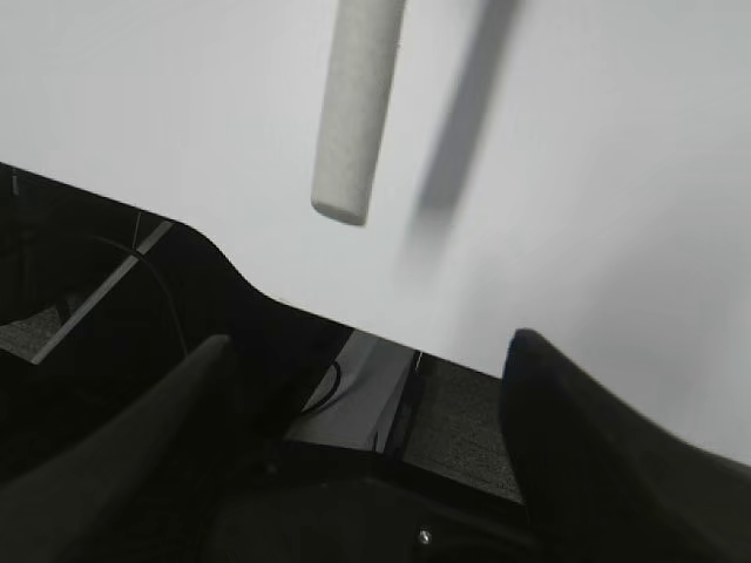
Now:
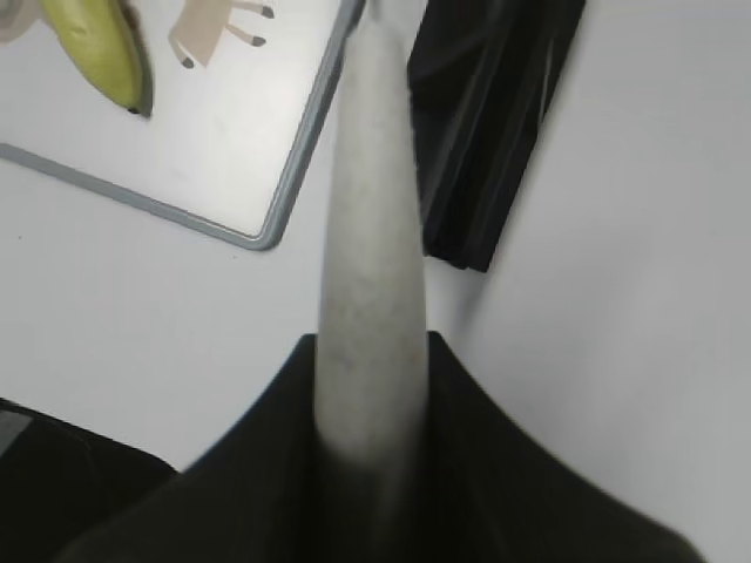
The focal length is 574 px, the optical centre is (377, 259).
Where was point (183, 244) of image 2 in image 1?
out of view
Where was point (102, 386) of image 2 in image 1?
[114, 155]
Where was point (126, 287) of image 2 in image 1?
[119, 39]
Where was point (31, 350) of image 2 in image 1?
[40, 122]
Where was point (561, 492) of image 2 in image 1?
on the gripper
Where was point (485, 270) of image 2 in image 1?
out of view
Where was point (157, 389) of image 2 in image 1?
[168, 154]
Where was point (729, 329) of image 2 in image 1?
out of view
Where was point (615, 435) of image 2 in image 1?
[712, 162]
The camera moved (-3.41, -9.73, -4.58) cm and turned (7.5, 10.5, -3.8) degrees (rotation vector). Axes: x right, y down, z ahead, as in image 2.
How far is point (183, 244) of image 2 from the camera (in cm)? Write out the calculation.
Match in image 1: out of view, so can't triangulate
Estimated depth ≈ 31.5 cm
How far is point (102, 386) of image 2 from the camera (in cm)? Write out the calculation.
Match in image 1: (114, 155)
Lens distortion: small
Without the rotation = (114, 155) rotated by (-7.5, -10.5, 3.8) degrees = (-14, 202)
Parallax in y = 202 - 386 = -184 px
Pixels from centre = 202 - 259 = -57 px
Depth = (focal length × move down - pixels from centre × move ahead) / parallax = (574 × (-9.73) - (-57) × (-4.58)) / (-184) = (-5585.02 - 261.06) / (-184) = -5846.08 / (-184) = 31.8 cm
